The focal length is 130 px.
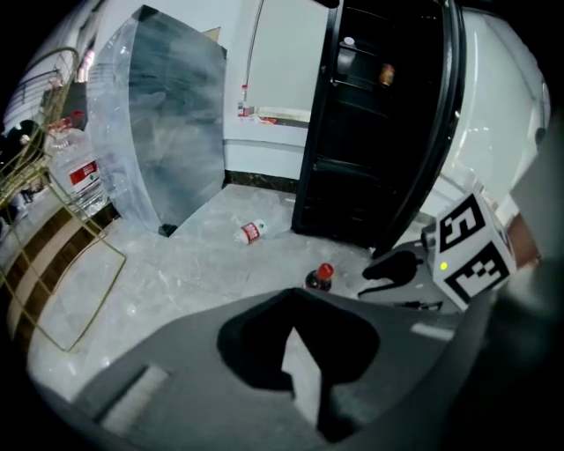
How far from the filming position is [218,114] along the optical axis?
523 mm

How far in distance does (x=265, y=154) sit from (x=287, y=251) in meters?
0.57

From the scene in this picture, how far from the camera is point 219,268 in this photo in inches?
15.02

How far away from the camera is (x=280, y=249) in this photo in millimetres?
477

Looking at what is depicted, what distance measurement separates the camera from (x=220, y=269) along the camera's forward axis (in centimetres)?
37.9

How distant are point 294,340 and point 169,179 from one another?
2.159 feet

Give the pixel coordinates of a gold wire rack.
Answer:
(53, 221)

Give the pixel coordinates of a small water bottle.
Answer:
(251, 232)

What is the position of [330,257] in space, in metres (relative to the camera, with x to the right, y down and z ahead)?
(0.160, 0.135, 0.477)

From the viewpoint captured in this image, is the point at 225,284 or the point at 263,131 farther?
the point at 263,131

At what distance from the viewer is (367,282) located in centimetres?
40.0

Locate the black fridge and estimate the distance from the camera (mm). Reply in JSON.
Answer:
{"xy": [370, 133], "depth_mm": 477}

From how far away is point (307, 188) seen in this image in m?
0.42

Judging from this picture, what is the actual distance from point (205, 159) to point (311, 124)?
54.2 cm

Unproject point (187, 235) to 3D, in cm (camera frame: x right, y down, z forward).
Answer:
(-41.0, 5.6, 45.8)

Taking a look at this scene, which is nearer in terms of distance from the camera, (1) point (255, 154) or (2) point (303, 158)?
(2) point (303, 158)

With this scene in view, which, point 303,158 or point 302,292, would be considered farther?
point 303,158

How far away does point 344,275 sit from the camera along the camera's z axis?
421 millimetres

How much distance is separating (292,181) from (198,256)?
0.65 meters

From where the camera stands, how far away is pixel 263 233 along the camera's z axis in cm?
48.8
